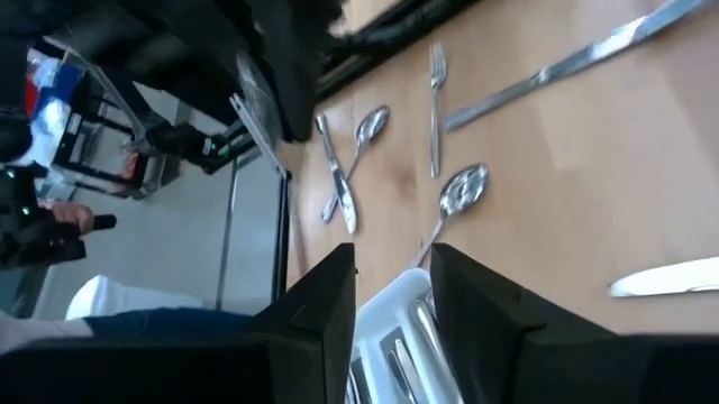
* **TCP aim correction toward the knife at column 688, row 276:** 0.21 meters to the right, then 0.08 meters down.
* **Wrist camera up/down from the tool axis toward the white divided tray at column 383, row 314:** Down.
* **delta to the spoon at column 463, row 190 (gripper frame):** 0.10 meters to the right, then 0.06 meters down, then 0.26 meters forward.
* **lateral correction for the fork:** Right.
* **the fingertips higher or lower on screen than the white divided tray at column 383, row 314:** Higher.
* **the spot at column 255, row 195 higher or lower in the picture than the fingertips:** Higher.
